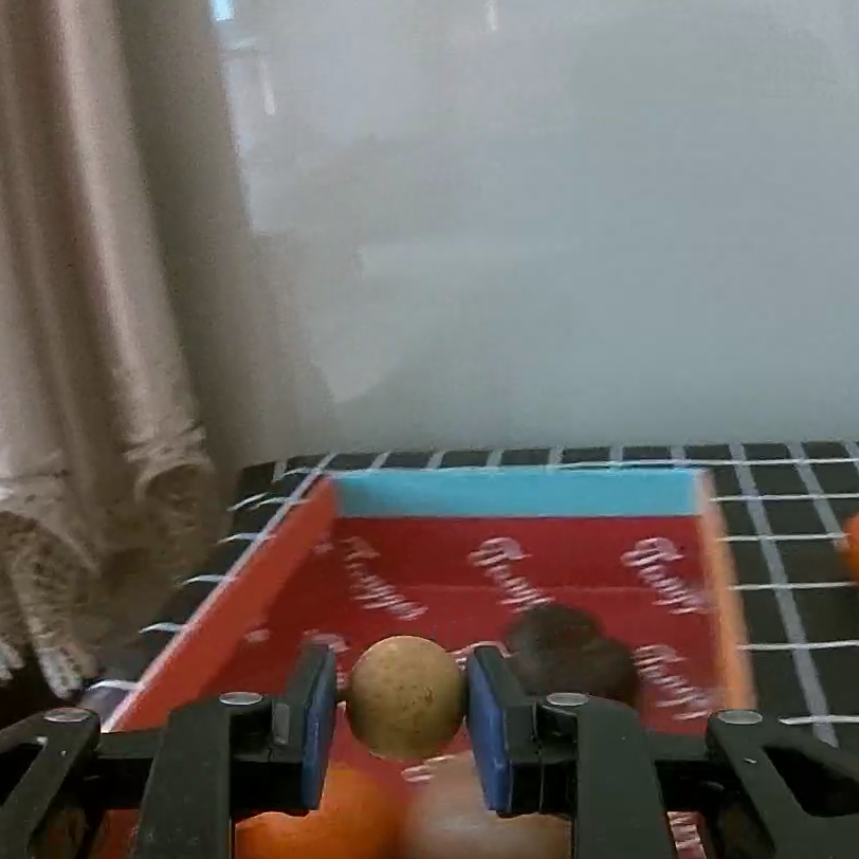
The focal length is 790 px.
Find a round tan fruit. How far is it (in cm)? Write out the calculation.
Position in the image: (406, 694)
Endpoints: (393, 759), (417, 637)
Span in pixels = √((417 - 393)² + (759 - 637)²) = 124 px
True span ≈ 2.1 cm
Distance = focal length · true span / span in pixels = 790 · 2.1 / 124 = 13.4 cm
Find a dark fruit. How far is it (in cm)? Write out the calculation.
Position in the image: (568, 655)
Endpoints: (503, 643), (634, 659)
Span in pixels = √((634 - 503)² + (659 - 643)²) = 132 px
True span ≈ 4.6 cm
Distance = focal length · true span / span in pixels = 790 · 4.6 / 132 = 27.5 cm
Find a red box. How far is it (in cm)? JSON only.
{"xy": [256, 591], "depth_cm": 28.4}
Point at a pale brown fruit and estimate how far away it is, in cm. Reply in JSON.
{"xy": [478, 835], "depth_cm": 17.9}
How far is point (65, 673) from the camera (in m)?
0.527
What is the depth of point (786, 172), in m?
0.433
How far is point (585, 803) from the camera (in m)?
0.076
